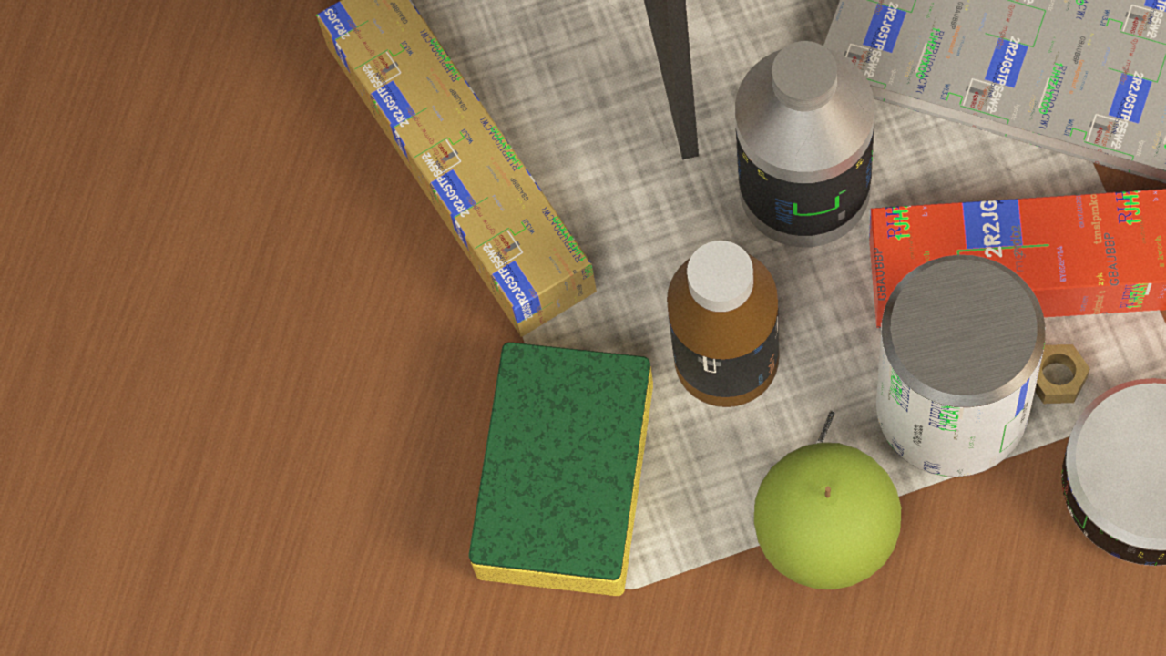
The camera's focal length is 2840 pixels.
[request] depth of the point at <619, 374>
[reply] The point at <619, 374> sits about 4.5 ft away.
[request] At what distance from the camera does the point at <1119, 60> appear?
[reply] 4.7 ft or so.
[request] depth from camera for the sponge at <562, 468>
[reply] The sponge at <562, 468> sits about 4.4 ft away.
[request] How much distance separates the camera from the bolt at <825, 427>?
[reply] The camera is 4.5 ft from the bolt at <825, 427>.
